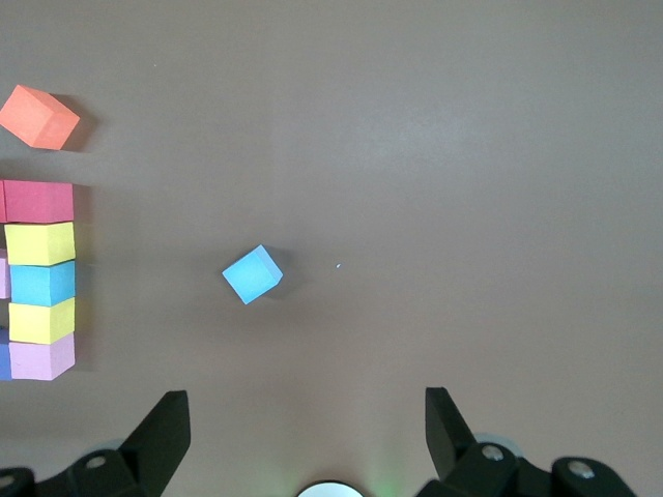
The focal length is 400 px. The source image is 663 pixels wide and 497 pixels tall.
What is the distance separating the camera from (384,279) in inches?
25.42

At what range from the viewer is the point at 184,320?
0.66 metres

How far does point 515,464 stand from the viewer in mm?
100

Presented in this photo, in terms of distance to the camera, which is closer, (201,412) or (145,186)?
(145,186)

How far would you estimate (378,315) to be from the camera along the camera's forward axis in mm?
656

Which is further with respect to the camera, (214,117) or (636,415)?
(636,415)

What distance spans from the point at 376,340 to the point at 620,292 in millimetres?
401

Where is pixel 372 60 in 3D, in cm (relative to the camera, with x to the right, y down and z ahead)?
(5.7, -28.2, 59.2)

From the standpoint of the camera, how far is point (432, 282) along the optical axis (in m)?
0.65

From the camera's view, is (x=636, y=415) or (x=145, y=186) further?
(x=636, y=415)

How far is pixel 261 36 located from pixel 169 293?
0.43 m

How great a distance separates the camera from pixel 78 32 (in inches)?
23.34

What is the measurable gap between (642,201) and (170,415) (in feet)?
2.41

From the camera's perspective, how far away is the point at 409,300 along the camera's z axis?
651mm

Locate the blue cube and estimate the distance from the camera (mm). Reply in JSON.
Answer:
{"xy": [252, 274], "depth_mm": 588}

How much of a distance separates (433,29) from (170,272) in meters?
0.55

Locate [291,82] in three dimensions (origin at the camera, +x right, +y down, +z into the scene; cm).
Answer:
(-6.3, -25.2, 59.9)

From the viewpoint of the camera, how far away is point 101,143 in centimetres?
61.9
